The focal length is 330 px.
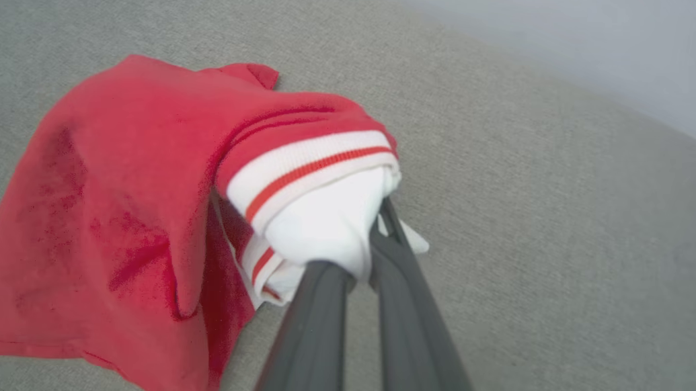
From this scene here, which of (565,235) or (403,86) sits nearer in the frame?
(565,235)

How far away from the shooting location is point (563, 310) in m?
0.22

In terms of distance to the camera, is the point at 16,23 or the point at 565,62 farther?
the point at 565,62

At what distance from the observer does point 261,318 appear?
20.7 centimetres

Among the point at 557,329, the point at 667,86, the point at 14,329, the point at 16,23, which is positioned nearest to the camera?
the point at 14,329

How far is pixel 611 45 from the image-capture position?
0.40 meters

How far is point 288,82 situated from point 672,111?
543mm

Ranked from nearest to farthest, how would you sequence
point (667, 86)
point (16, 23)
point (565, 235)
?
point (565, 235)
point (16, 23)
point (667, 86)

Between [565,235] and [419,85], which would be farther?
[419,85]

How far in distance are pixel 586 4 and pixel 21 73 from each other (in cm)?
59.5

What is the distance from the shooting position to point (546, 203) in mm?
250

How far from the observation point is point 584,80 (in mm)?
459

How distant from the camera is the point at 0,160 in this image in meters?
0.23

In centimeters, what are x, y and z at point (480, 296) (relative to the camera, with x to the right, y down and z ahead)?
(8.9, 6.8, 22.0)

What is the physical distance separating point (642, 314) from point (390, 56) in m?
0.29

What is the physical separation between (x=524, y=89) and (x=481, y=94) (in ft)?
0.17

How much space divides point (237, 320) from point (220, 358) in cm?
2.2

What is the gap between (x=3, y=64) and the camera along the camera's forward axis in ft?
0.83

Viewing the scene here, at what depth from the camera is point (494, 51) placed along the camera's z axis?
0.32m

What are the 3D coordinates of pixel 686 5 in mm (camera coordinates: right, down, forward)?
(387, -215, 326)

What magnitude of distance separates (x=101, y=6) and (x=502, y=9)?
18.68 inches

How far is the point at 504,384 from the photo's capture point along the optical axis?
0.20 m

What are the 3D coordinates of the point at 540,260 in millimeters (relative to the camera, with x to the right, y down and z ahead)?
(139, 47, 233)
